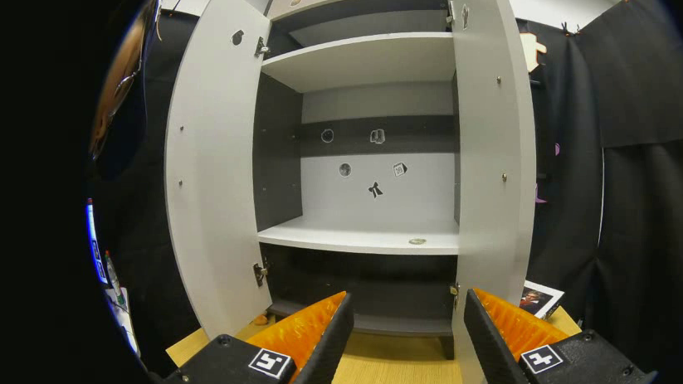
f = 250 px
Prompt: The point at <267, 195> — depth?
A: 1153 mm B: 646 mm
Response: B

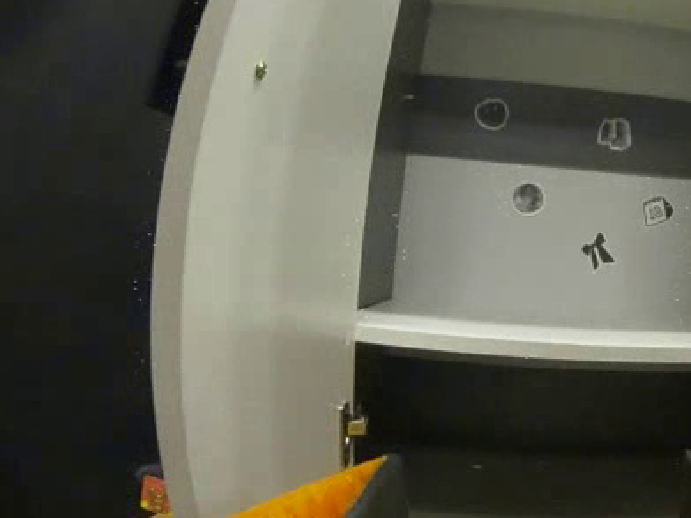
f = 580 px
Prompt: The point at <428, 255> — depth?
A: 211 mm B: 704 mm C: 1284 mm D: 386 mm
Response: B

